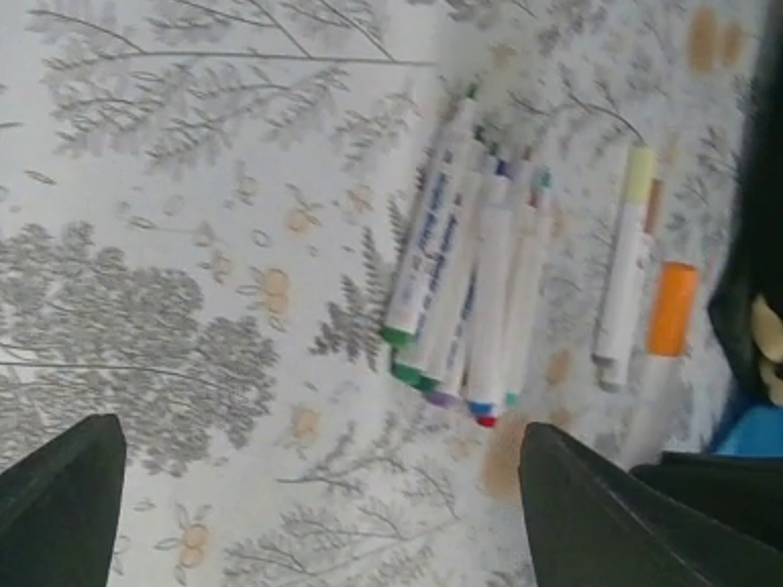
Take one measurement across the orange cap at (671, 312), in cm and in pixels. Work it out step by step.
True span ≈ 5.9 cm
Edge pixels: (662, 355), (682, 263)
Span in the image = √((682 - 662)² + (355 - 263)²) = 94 px
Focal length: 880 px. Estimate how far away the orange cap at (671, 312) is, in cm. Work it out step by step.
Depth = focal length × true span / span in the image = 880 × 5.9 / 94 = 55.2 cm
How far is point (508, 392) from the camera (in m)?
0.427
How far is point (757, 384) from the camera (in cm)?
64.3
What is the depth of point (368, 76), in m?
0.327
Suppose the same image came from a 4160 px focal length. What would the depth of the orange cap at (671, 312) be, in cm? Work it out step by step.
Depth = focal length × true span / span in the image = 4160 × 5.9 / 94 = 261.1 cm
